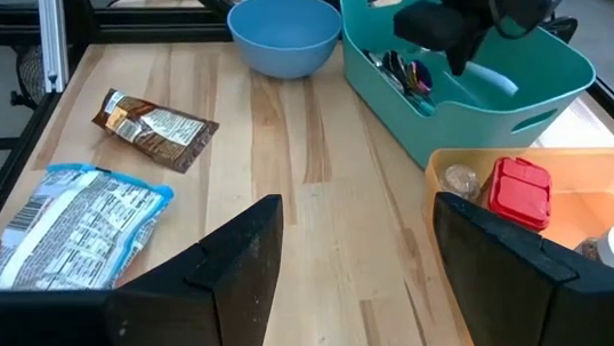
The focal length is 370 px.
Which way, right or left in the image, would the red-lidded jar be shoved if the brown packet at (151, 125) were pushed straight into it?
A: right
B: left
A
If this shot were printed on clear film and looked at from the front, would the brown packet at (151, 125) appear on the left or right of the red-lidded jar?
A: left
B: right
A
